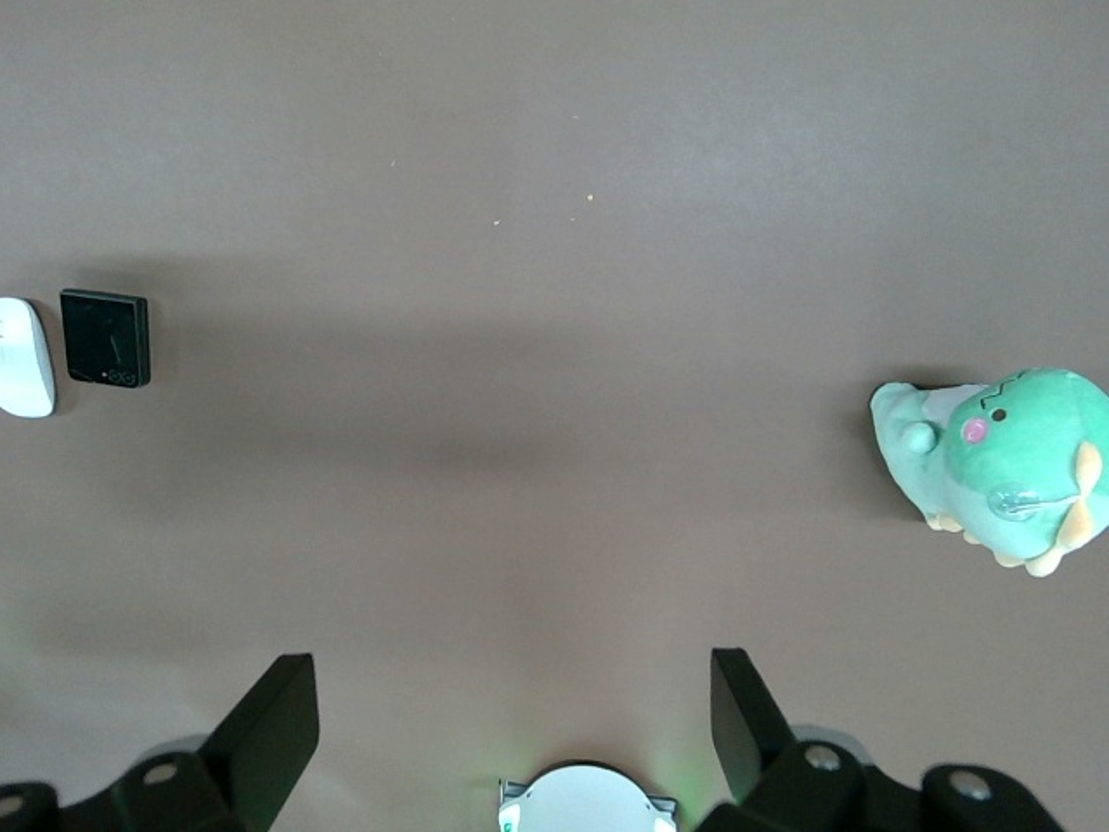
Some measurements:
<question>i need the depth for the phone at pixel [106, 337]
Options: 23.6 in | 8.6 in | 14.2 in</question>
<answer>23.6 in</answer>
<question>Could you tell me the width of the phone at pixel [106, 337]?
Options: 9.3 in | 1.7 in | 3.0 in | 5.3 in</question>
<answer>3.0 in</answer>
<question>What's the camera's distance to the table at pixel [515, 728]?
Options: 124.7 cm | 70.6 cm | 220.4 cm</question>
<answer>70.6 cm</answer>
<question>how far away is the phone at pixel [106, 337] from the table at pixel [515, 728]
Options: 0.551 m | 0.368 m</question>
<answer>0.551 m</answer>
